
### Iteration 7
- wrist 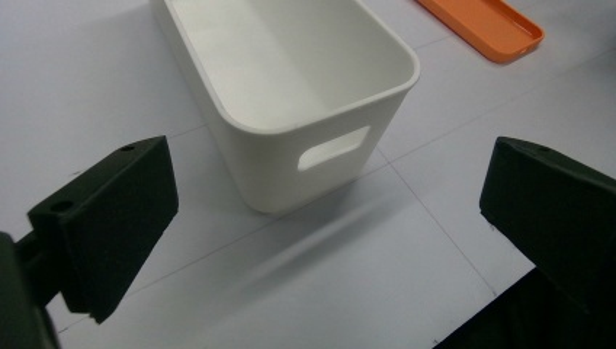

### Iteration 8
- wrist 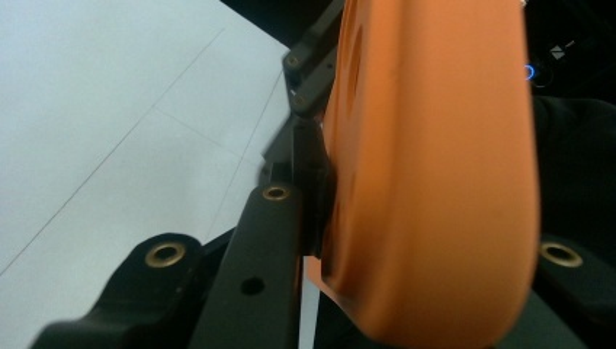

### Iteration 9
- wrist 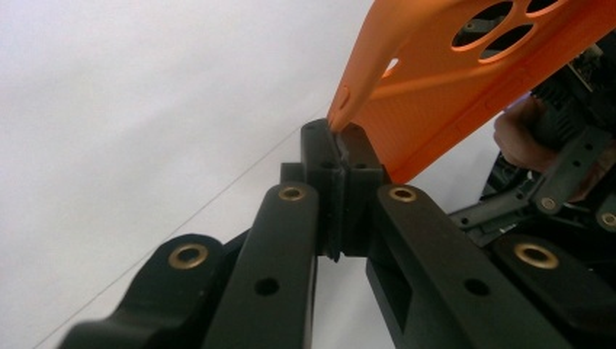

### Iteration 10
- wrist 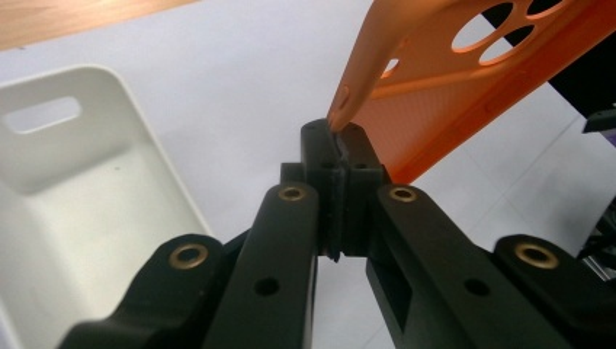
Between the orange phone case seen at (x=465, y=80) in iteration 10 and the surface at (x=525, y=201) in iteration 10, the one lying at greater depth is the surface at (x=525, y=201) in iteration 10.
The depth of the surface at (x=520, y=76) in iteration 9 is 12.5 cm.
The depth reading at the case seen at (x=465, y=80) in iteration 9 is 12.3 cm.
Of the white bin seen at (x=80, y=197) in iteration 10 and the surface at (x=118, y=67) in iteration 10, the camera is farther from the surface at (x=118, y=67) in iteration 10.
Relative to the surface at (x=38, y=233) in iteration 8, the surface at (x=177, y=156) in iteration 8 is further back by 8.3 cm.
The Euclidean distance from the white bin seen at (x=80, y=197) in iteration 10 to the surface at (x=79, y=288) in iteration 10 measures 6.9 cm.
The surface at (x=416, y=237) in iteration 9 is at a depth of 6.3 cm.
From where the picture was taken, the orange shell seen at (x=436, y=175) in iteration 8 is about 5.1 cm away.
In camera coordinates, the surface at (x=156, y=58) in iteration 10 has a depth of 31.5 cm.
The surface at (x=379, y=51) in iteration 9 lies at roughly 8.5 cm from the camera.
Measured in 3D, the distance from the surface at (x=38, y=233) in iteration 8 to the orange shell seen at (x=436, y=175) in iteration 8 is 22.6 cm.
